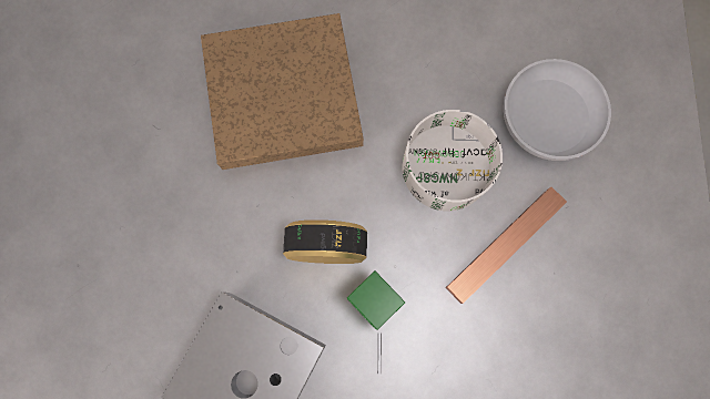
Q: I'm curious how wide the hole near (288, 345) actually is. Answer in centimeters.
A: 1.7 cm.
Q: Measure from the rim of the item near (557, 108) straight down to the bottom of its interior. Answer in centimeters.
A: 2.3 cm.
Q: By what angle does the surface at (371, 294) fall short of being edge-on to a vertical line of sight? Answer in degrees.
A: 90 deg.
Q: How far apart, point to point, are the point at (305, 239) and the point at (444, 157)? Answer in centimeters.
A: 19.5 cm.
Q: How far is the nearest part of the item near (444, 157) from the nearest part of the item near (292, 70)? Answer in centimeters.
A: 4.7 cm.
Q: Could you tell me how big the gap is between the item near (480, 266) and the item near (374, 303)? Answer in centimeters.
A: 5.4 cm.
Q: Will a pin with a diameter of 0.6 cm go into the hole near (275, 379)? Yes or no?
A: Yes.
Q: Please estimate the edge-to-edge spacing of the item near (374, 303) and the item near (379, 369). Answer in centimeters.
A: 0.7 cm.
